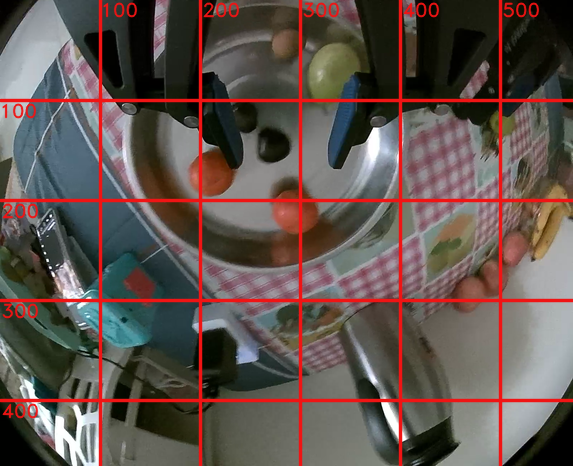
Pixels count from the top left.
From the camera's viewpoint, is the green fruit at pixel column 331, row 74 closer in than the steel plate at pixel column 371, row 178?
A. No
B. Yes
B

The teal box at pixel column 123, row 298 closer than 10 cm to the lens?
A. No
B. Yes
A

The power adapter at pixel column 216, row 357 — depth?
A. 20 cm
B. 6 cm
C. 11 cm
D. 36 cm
A

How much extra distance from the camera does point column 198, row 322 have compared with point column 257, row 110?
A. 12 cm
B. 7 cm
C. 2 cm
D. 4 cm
B

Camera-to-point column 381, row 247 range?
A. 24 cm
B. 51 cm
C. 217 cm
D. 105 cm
A

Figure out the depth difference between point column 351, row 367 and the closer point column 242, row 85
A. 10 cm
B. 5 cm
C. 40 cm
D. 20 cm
A

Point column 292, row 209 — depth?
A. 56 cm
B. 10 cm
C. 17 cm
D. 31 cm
C

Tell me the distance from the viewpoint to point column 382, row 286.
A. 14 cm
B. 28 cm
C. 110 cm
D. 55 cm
B

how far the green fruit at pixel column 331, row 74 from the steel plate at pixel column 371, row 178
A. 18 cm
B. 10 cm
B

